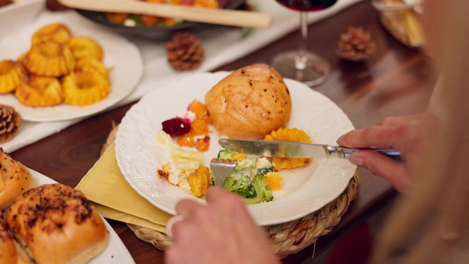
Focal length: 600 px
[INFO] range the yellow cloth napkin at 119,195 to the bread roll at 249,102: 189 millimeters
[INFO] est. distance the white dinner plate at 295,180 to the wicker placemat at 281,231: 72 millimeters
[INFO] viewer distance to the bread roll at 249,102: 718 millimeters
[INFO] farther of the yellow cloth napkin at 119,195 and the small bundt cake at 50,59: the small bundt cake
